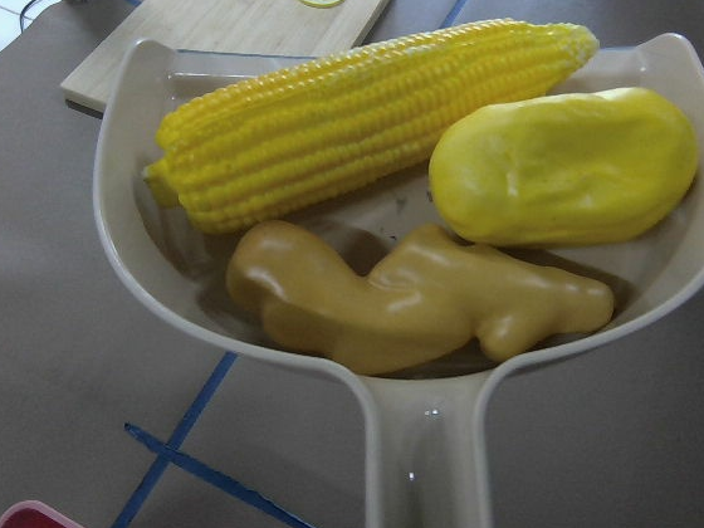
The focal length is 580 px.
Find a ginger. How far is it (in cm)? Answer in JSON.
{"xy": [436, 294], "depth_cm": 18.3}
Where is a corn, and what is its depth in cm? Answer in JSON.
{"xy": [286, 140], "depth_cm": 20.0}
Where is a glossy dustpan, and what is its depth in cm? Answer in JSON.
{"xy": [428, 500], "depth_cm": 13.9}
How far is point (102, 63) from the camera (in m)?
0.60
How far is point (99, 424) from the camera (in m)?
0.43
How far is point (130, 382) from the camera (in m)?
0.45
